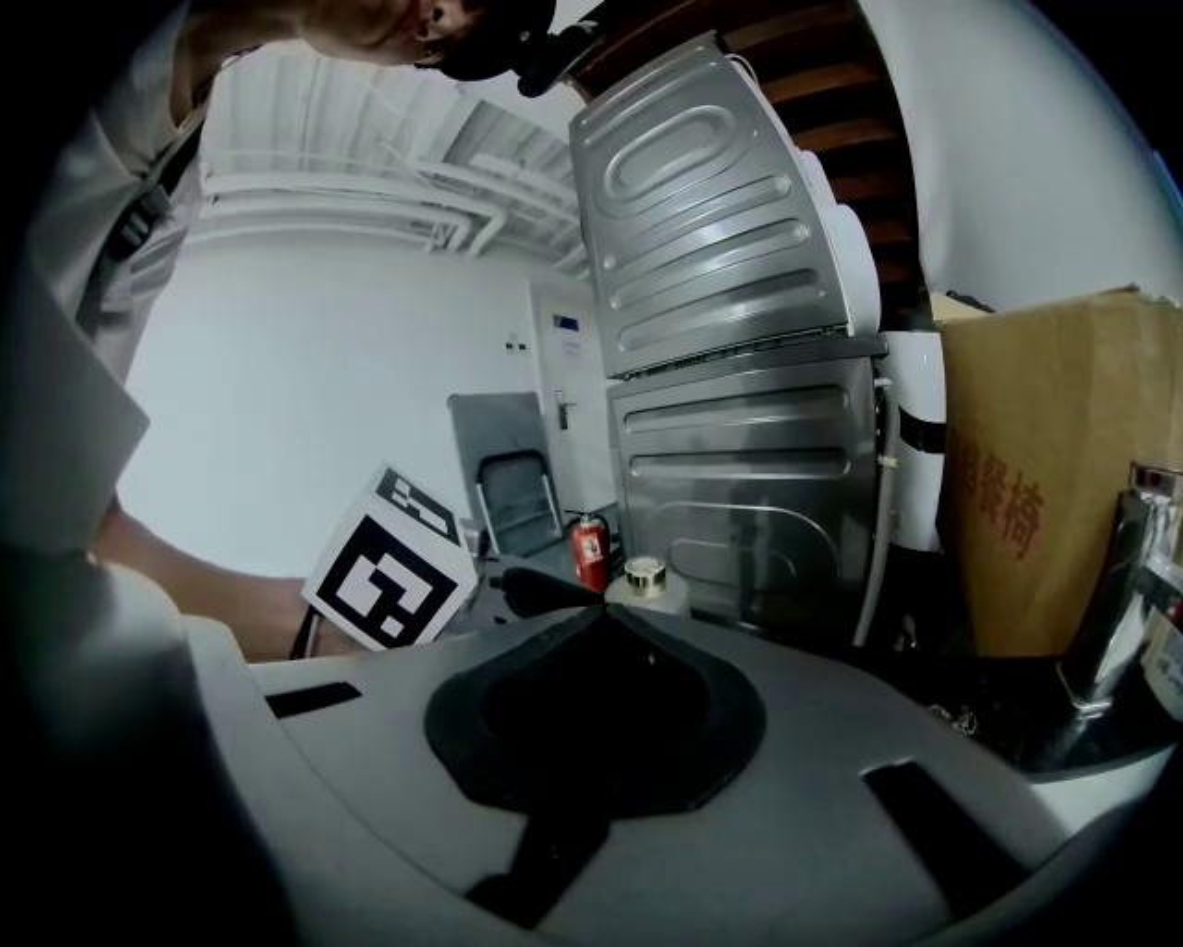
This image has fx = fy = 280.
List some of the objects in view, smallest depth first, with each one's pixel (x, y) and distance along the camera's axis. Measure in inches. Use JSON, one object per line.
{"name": "red fire extinguisher", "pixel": [590, 535], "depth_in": 39.1}
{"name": "white door", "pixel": [572, 383], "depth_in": 93.6}

